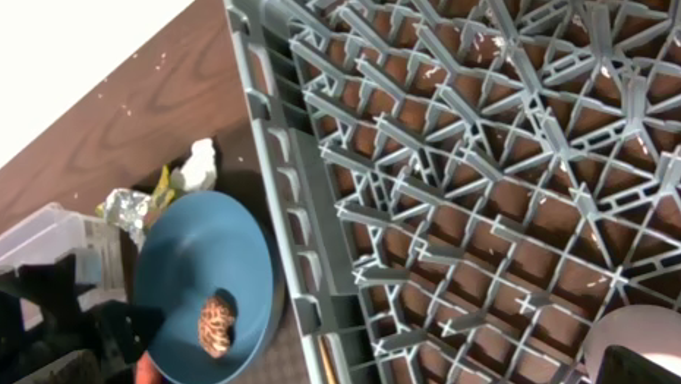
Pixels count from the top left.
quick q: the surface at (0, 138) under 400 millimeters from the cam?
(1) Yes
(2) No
(2)
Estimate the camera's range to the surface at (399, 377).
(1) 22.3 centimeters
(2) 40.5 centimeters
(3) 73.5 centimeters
(2)
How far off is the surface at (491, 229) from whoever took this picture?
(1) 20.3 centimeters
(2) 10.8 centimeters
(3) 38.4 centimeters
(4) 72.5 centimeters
(3)
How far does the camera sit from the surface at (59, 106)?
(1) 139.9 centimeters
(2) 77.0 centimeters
(2)
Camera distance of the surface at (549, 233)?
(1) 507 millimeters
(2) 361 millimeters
(2)
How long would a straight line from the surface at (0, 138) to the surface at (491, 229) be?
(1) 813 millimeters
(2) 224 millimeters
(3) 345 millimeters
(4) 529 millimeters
(1)
